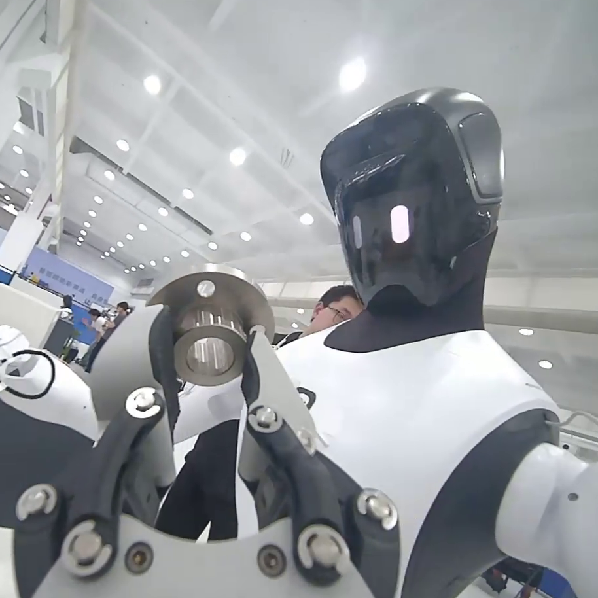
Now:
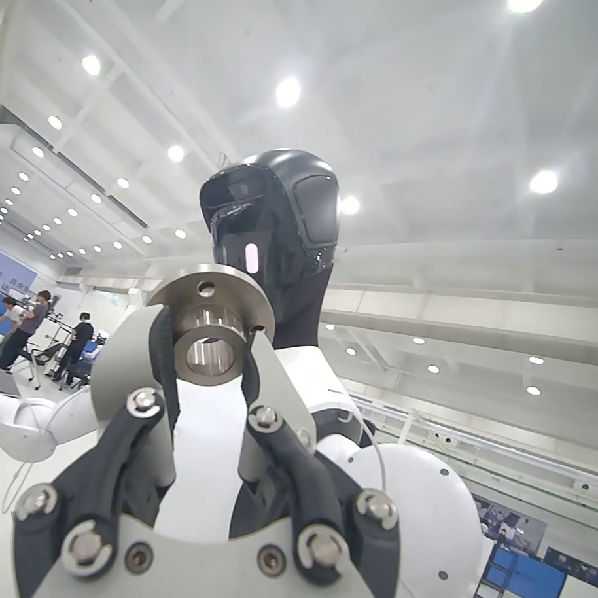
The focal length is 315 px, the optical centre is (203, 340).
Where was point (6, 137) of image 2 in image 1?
[81, 165]
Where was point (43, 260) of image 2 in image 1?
[119, 274]
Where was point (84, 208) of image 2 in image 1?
[153, 222]
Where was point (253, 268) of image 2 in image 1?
[401, 237]
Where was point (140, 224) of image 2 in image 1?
[206, 231]
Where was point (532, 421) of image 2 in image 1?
out of view
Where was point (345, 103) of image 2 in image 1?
[420, 75]
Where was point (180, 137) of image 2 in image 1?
[241, 140]
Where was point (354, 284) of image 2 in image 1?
hidden
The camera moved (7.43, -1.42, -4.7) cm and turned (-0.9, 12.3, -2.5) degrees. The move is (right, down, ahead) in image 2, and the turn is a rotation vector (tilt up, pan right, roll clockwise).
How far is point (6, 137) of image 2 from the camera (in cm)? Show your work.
Same point in image 1: (81, 165)
Lens distortion: too large to triangulate
Depth by eye ≈ 660.1 cm
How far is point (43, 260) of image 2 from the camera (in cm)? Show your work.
Same point in image 1: (119, 274)
Lens distortion: small
With the camera's turn undone = (119, 274) rotated by (0.9, -12.3, 2.5) degrees = (44, 257)
Parallax in y = 257 - 260 = -3 px, too small to triangulate
Depth by eye ≈ 790.5 cm
